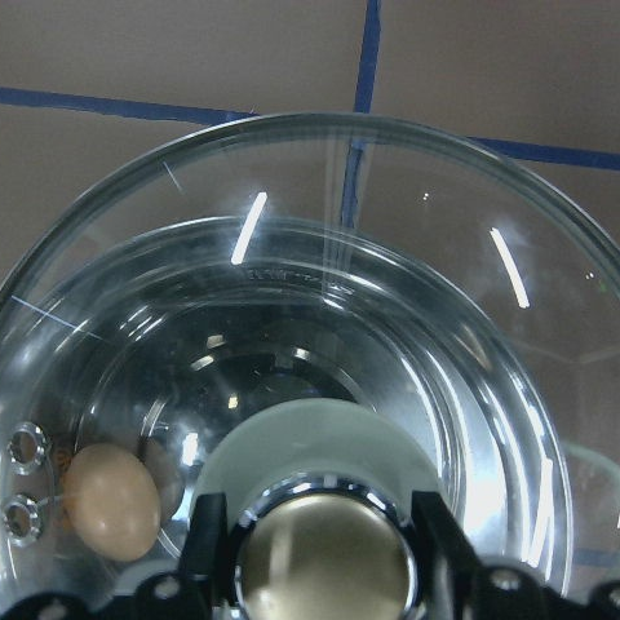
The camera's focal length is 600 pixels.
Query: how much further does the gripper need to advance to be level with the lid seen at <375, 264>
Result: 7.0 centimetres.
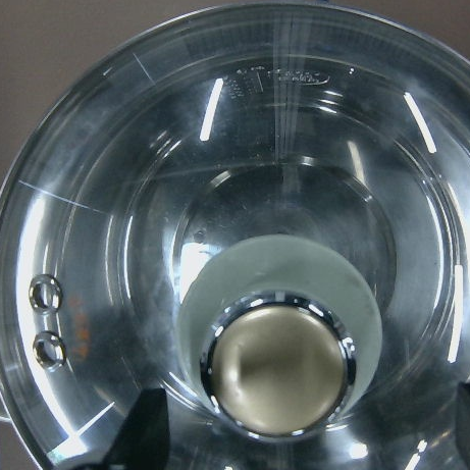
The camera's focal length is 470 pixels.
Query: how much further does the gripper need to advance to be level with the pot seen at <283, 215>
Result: 13.0 centimetres.
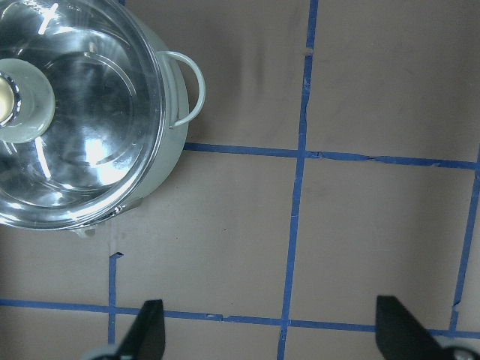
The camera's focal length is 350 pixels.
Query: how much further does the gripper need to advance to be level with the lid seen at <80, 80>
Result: 20.1 centimetres.
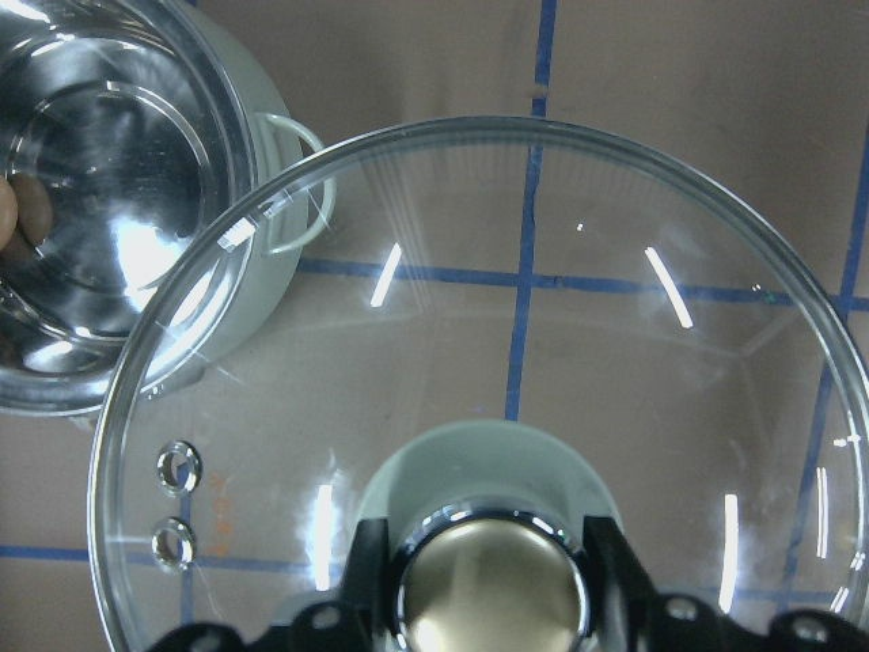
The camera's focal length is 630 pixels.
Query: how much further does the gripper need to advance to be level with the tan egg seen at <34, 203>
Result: 25.3 centimetres.
